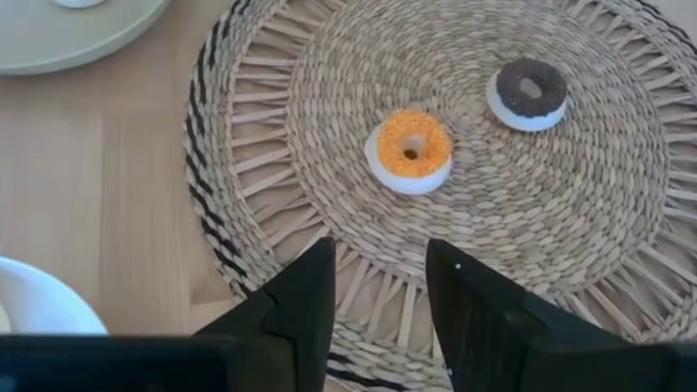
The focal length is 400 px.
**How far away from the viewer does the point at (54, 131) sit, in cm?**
24.2 centimeters.

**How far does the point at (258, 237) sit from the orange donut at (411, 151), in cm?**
9.9 centimeters.

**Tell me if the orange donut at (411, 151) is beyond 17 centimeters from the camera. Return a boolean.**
True

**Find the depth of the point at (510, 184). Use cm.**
23.9 centimeters.

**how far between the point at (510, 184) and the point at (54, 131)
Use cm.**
27.9 centimeters.

